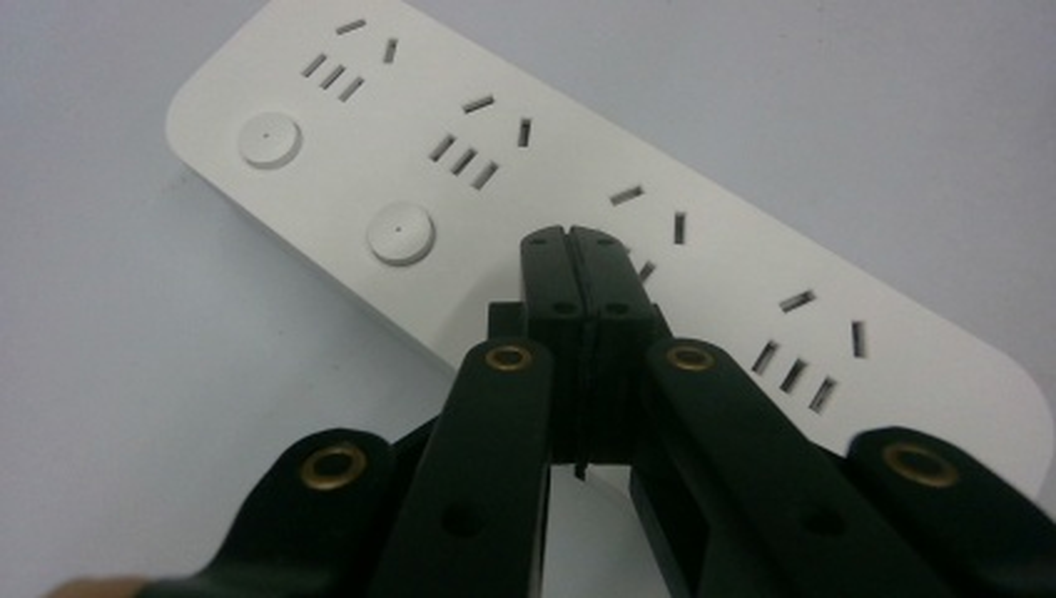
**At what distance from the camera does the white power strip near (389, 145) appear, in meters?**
Somewhere near 0.13 m.

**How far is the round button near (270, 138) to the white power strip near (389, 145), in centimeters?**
Around 3 cm.

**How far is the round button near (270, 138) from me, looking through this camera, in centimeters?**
Approximately 13 cm.

